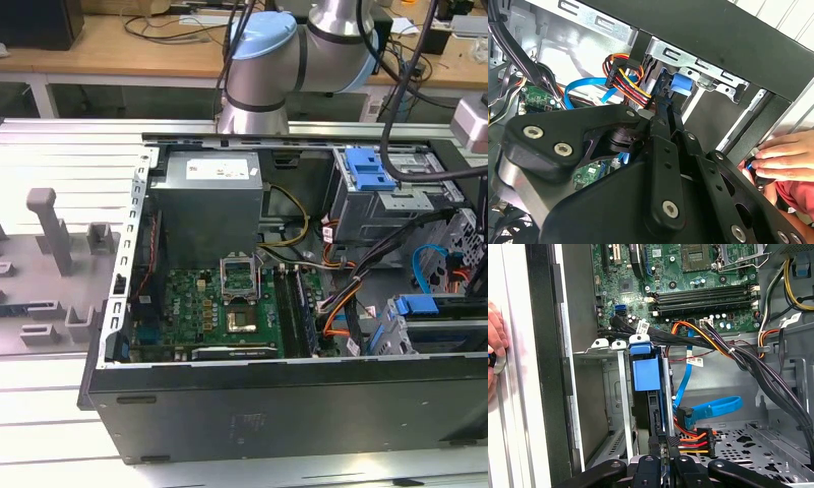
**What's the depth of the surface at <507, 461> in this frame?
[A] 62 inches
[B] 29 inches
[C] 14 inches
[D] 7 inches**
[C]

**From where the camera stands, is the green motherboard located at <692, 274> or the disk located at <643, 374> closer?
[A] the green motherboard
[B] the disk**
[B]

**Does the camera see the surface at <542, 371> at a greater distance than the surface at <743, 364>?
[A] Yes
[B] No**
[B]

**How far into the scene is the surface at <507, 357>, counting from the camera?
[A] 14 inches
[B] 9 inches**
[A]

**Which sits closer to the camera, the surface at <578, 258> or the surface at <807, 291>, in this frame?
[A] the surface at <807, 291>
[B] the surface at <578, 258>**
[B]

**What distance separates the surface at <733, 431> from the camera?
[A] 6 inches
[B] 12 inches**
[B]

**Judging from the image, how far is the surface at <507, 461> from the surface at <578, 258>?
[A] 7 inches
[B] 14 inches**
[B]

